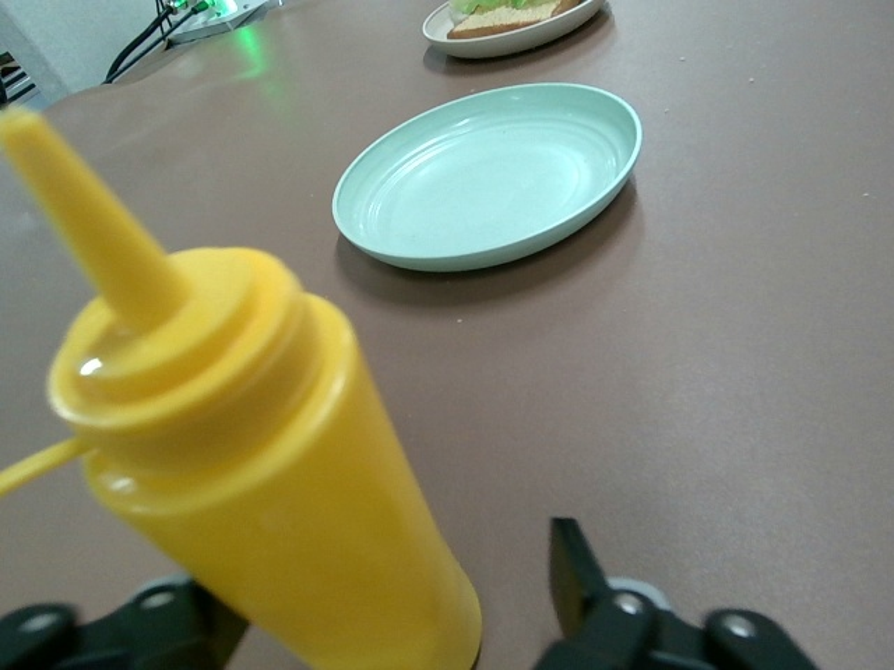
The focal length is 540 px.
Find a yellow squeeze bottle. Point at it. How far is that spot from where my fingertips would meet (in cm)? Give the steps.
Where the fingertips would meet: at (414, 533), depth ≈ 16.4 cm
Yellow squeeze bottle: at (213, 390), depth ≈ 7.2 cm
Ahead = object depth − fingertip depth = 7.2 − 16.4 = -9.2 cm
Right of the fingertips ≈ -2.1 cm
Down from the fingertips ≈ -5.3 cm
Distance = √(ahead² + right² + down²) = √((-9.2)² + (-2.1)² + (-5.3)²) = 10.8 cm
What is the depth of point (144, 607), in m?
0.105
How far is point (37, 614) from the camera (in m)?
0.102
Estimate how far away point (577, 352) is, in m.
0.247
